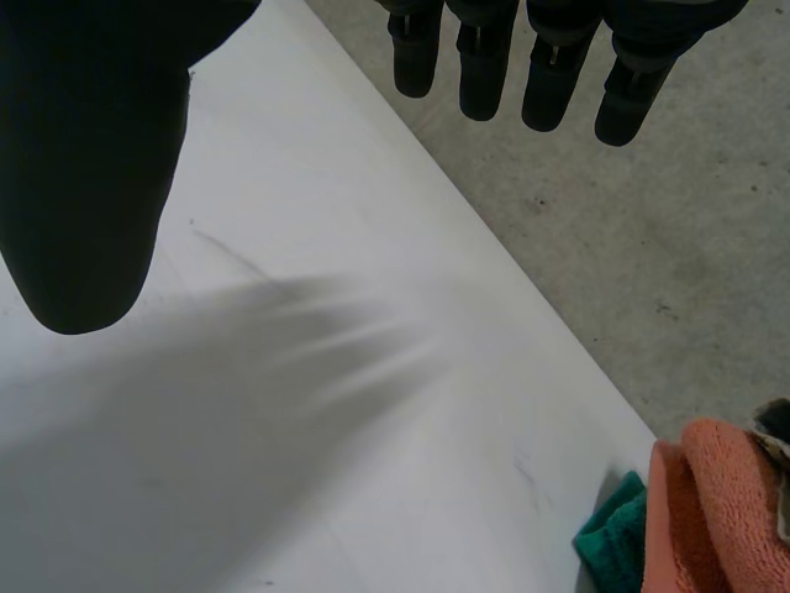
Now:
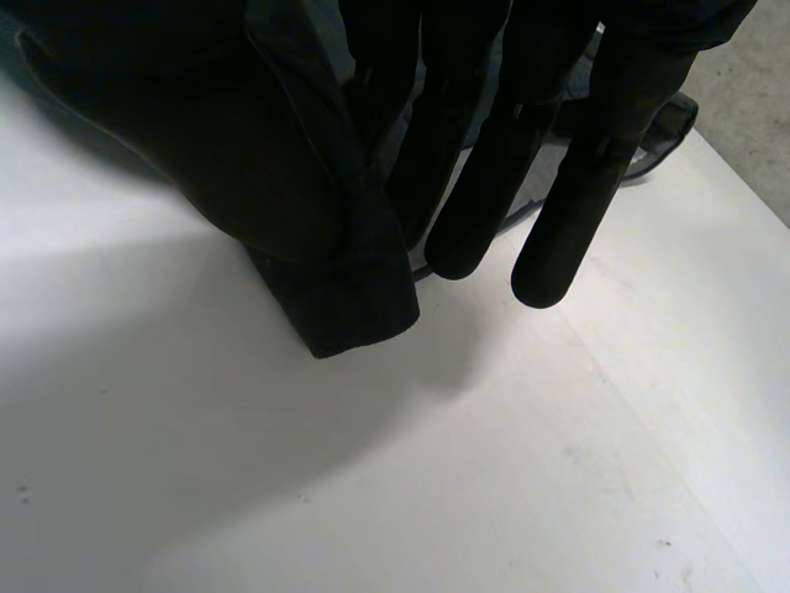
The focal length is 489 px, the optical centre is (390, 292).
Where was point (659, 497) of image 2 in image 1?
[280, 533]
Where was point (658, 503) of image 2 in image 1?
[276, 539]
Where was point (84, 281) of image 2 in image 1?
out of view
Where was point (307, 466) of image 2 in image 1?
out of view
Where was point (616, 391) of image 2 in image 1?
[264, 420]
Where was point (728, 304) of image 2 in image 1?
[448, 347]
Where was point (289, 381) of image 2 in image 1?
out of view
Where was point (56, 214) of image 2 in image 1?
out of view
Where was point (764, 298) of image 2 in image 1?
[492, 345]
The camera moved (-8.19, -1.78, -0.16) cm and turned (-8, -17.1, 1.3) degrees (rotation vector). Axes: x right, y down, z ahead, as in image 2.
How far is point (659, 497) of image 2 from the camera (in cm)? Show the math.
Match in image 1: (280, 533)
Lens distortion: small
Without the rotation = (280, 533) rotated by (8, 17.1, -1.3) degrees = (434, 450)
Shift in x = 434 − 659 = -225 px
Pixels from centre = 434 − 390 = 44 px
Depth = (focal length × move right − pixels from centre × move ahead) ÷ shift = (489 × (-8.19) − 44 × (-0.16)) ÷ (-225) = (-4004.91 − (-7.04)) ÷ (-225) = -3997.87 ÷ (-225) = 17.8 cm
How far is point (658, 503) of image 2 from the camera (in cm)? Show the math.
Match in image 1: (276, 539)
Lens distortion: small
Without the rotation = (276, 539) rotated by (8, 17.1, -1.3) degrees = (431, 455)
Shift in x = 431 − 658 = -227 px
Pixels from centre = 431 − 390 = 41 px
Depth = (focal length × move right − pixels from centre × move ahead) ÷ shift = (489 × (-8.19) − 41 × (-0.16)) ÷ (-227) = (-4004.91 − (-6.56)) ÷ (-227) = -3998.35 ÷ (-227) = 17.6 cm
